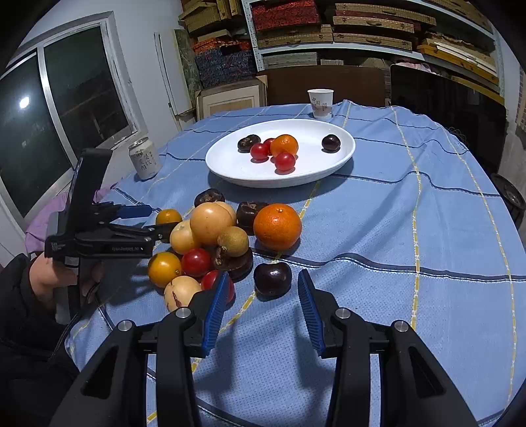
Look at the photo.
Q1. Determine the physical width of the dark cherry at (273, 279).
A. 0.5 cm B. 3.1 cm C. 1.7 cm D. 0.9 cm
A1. B

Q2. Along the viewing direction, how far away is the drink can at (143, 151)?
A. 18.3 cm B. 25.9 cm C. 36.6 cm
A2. C

